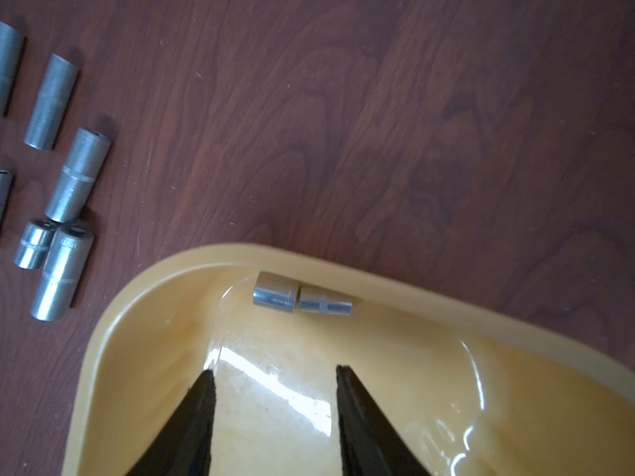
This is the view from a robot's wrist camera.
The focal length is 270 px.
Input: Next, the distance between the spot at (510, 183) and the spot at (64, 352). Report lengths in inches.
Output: 9.8 inches.
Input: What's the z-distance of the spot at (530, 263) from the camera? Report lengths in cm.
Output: 13.5 centimeters.
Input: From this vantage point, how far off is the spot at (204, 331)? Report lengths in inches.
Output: 5.2 inches.
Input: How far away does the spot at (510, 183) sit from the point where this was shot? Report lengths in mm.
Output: 132 millimeters.
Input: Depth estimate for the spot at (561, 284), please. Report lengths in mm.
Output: 136 millimeters.
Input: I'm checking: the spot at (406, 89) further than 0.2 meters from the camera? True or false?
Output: False.
